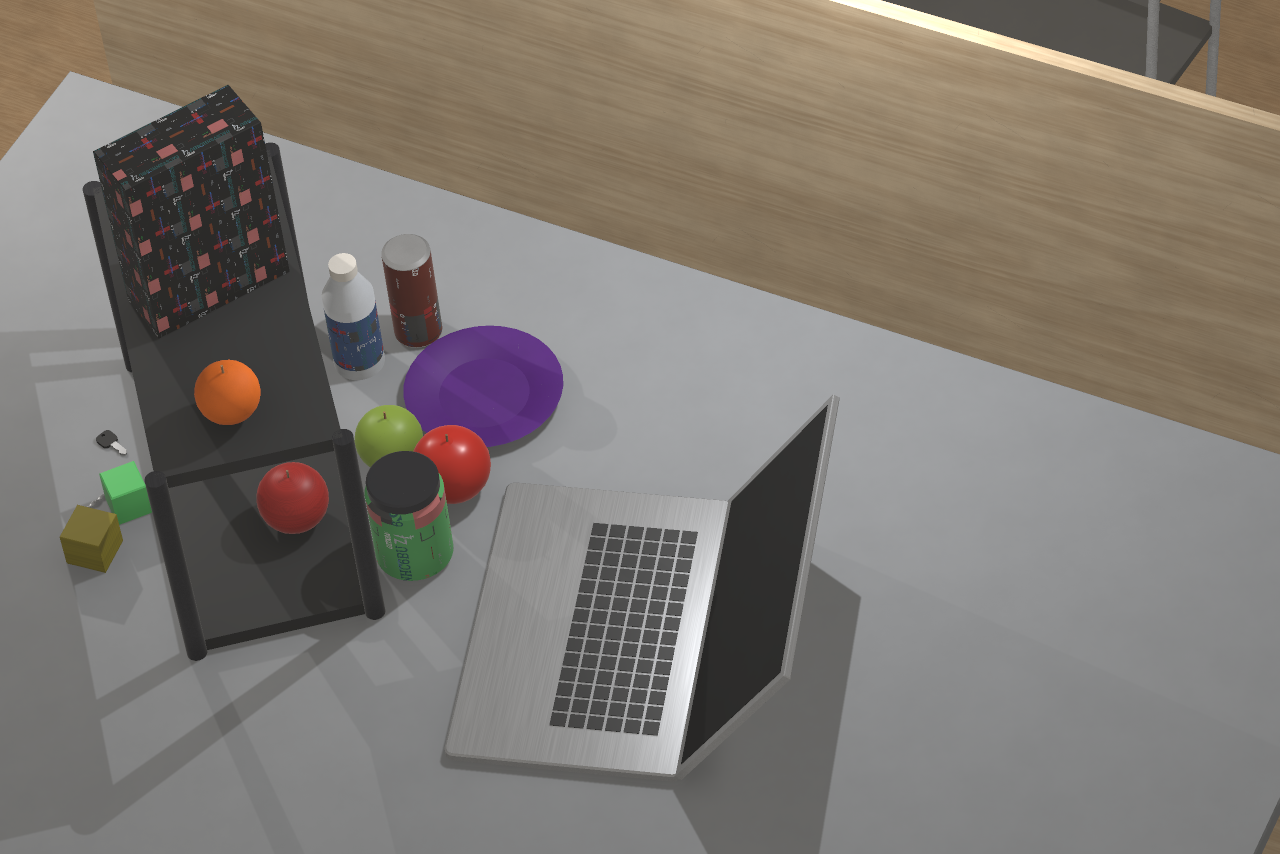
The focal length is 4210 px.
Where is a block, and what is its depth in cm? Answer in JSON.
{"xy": [125, 492], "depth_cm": 443.4}
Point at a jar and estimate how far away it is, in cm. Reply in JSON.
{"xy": [408, 516], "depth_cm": 430.7}
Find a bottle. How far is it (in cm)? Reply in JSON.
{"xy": [352, 320], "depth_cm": 450.1}
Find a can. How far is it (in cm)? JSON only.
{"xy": [412, 290], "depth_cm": 452.3}
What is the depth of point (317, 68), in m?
4.836
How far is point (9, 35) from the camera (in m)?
6.250
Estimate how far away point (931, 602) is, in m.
4.327
